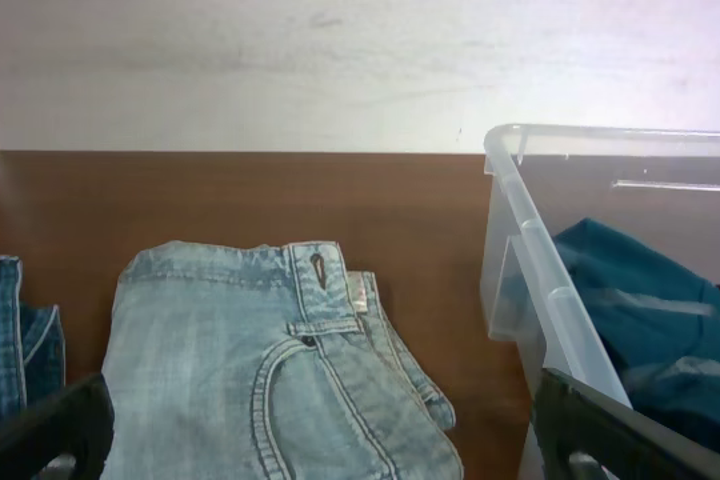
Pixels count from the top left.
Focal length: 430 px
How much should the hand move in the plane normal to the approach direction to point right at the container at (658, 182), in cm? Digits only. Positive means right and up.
[24.7, -2.8]
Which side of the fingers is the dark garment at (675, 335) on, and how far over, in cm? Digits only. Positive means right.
18.9
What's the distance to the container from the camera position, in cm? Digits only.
31.8
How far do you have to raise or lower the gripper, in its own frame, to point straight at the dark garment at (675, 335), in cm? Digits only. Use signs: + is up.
-7.4
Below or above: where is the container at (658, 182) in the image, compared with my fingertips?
above
